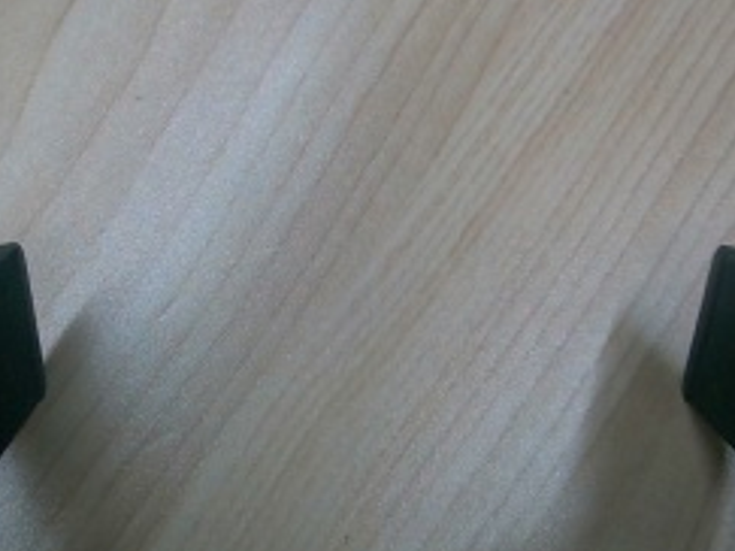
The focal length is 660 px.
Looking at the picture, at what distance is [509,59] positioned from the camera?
11.8 centimetres

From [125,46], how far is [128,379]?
60 mm

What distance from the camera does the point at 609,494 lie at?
9.2 cm

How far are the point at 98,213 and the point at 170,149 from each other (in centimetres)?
1.6

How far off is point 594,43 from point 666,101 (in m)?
0.016

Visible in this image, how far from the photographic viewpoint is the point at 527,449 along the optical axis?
93 mm

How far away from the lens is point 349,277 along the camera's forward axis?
0.330ft

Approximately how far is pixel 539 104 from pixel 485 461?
61 millimetres

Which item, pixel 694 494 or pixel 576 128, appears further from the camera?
pixel 576 128

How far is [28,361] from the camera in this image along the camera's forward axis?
77mm

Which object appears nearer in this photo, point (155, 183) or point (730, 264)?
point (730, 264)

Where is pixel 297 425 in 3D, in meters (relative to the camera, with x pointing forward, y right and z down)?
(0.092, -0.010, 0.021)

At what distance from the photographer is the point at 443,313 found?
0.099m

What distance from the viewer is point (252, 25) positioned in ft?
0.382

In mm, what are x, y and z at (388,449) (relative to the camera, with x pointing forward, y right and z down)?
(92, 3, 24)

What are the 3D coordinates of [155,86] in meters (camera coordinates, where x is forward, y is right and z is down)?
(0.110, -0.037, -0.032)

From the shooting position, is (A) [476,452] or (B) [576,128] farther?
(B) [576,128]

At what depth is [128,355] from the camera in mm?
94

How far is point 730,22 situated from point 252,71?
87mm

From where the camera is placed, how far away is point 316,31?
11.7 cm

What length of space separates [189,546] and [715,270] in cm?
7.5
